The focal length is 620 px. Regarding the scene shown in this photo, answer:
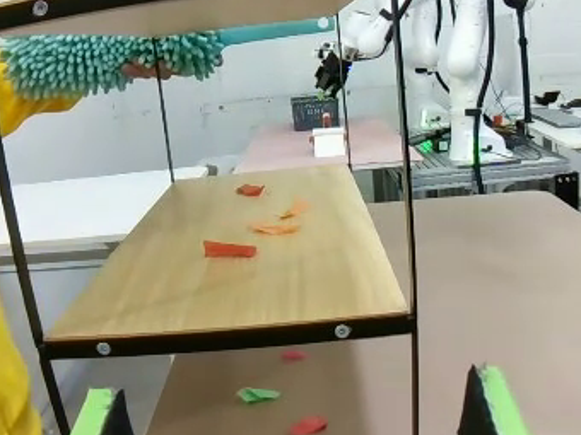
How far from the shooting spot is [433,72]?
8.460 feet

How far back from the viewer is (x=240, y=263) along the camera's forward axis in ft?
1.327

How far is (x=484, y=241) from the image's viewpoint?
870mm

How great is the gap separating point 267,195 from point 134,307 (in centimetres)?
25.4

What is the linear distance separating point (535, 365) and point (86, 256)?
0.874 m

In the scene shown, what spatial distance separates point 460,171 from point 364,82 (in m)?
1.427

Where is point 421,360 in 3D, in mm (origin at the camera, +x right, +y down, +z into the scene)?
(126, 137, 573)

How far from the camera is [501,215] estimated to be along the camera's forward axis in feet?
3.183

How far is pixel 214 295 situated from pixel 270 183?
0.288 meters

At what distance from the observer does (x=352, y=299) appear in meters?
0.333

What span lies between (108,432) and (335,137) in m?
2.011

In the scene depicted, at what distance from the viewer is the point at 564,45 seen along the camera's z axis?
11.426ft

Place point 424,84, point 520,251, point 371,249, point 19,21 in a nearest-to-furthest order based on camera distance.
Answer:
point 19,21 → point 371,249 → point 520,251 → point 424,84

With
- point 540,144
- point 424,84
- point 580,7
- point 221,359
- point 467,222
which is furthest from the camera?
point 580,7

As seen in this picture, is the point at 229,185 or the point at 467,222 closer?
the point at 229,185

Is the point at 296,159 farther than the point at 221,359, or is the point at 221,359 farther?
the point at 296,159

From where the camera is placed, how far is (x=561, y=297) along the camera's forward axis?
0.667 metres

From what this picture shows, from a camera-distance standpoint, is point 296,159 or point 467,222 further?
point 296,159

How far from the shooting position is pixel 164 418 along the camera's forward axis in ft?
1.676

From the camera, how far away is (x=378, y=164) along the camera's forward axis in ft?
6.240

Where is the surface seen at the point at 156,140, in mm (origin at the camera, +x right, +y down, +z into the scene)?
(-792, -456, 3587)

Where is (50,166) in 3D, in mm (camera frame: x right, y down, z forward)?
(-1020, -218, 2495)

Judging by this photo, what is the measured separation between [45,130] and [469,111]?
5.610 ft
